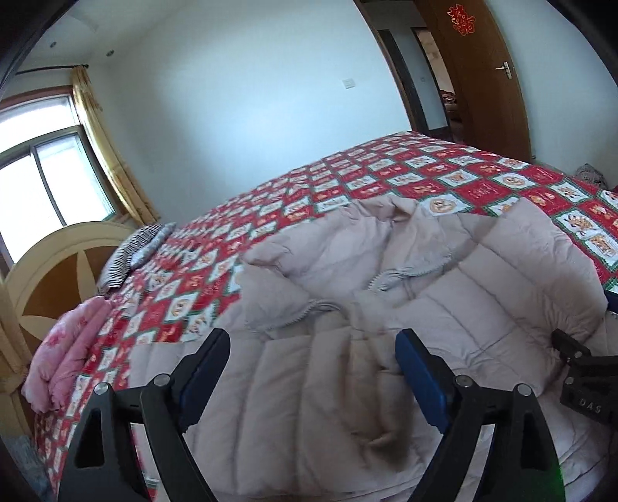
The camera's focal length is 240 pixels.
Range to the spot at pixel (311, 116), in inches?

Close to 70.0 in.

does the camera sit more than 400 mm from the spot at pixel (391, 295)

No.

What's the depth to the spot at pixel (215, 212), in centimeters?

About 117.1 cm from the camera.

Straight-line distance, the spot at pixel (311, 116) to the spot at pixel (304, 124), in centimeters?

Straight line: 9.4 cm.

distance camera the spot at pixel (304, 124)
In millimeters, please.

It's about 1811 mm away.

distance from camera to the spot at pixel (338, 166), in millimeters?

Its depth is about 885 mm.

